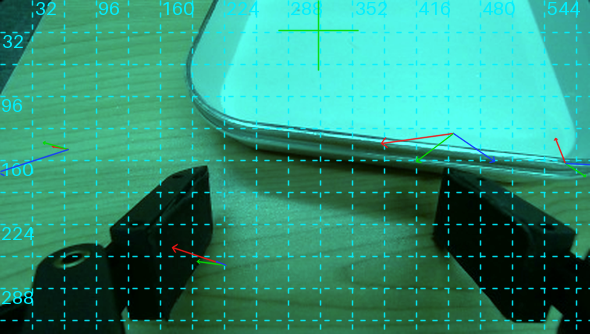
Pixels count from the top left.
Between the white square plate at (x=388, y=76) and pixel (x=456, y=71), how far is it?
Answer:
3.0 centimetres
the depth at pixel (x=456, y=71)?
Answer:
13.1 centimetres
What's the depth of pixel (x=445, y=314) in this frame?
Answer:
9.1 centimetres
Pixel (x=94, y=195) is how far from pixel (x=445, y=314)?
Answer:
12.7 centimetres
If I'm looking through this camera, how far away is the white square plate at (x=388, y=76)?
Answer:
12.9 centimetres
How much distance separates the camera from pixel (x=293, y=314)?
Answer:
9.2 centimetres
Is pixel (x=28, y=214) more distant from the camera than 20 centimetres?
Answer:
No
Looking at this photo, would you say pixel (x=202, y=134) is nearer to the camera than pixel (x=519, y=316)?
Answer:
No
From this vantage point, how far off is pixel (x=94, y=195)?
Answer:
11.1 centimetres
